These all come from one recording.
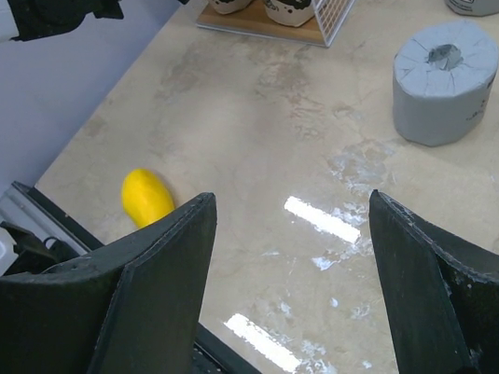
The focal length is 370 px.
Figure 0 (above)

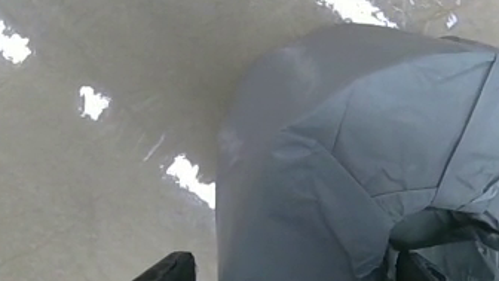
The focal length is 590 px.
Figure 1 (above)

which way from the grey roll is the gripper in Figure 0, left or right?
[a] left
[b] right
a
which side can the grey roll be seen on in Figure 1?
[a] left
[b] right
b
